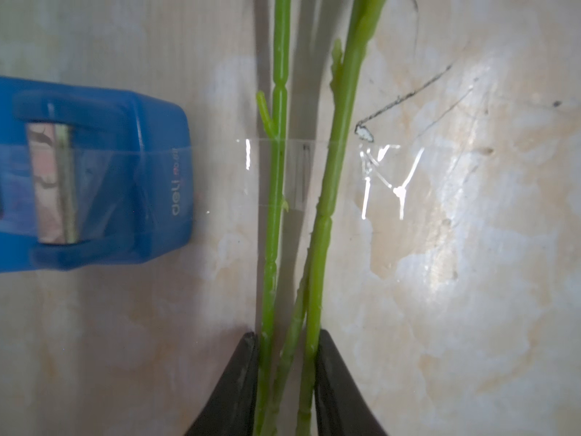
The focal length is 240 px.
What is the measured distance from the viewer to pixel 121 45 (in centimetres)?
8.6

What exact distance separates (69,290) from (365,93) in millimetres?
143

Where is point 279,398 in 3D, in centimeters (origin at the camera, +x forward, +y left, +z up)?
(10.4, 0.5, -7.0)

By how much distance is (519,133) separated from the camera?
0.267 ft

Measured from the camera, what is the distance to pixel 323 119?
0.085 metres

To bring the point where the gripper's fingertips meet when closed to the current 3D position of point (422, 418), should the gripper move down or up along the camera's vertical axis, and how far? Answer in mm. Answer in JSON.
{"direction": "down", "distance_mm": 27}

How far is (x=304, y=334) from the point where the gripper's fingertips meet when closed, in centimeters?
1.0

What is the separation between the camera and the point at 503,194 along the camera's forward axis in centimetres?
8.5

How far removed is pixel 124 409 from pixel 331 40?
16.8 cm

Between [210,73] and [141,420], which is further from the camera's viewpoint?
[141,420]

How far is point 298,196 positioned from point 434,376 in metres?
0.083

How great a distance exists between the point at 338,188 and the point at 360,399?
0.059 metres

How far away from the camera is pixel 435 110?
3.24 inches

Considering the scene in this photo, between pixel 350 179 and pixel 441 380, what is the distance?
8.1 centimetres

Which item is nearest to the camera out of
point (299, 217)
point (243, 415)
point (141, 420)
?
point (243, 415)

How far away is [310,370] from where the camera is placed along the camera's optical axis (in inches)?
3.64

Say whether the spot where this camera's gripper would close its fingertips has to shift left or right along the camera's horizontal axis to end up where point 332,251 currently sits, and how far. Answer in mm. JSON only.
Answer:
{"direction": "right", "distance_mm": 19}

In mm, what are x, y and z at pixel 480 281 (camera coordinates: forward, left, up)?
(90, -68, -21)

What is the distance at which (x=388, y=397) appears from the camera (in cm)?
10.1

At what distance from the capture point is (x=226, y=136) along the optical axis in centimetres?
8.9

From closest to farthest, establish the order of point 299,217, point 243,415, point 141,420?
point 243,415
point 299,217
point 141,420

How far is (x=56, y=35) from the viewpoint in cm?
8.7

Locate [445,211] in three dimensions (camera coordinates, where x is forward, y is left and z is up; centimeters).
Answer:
(8.7, -5.4, 0.2)

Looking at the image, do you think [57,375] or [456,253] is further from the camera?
[57,375]

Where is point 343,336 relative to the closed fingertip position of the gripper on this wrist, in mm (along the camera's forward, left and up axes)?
(1, -24, 4)

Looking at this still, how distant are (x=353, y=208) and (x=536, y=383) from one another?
0.091 metres

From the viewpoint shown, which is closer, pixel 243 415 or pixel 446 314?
pixel 243 415
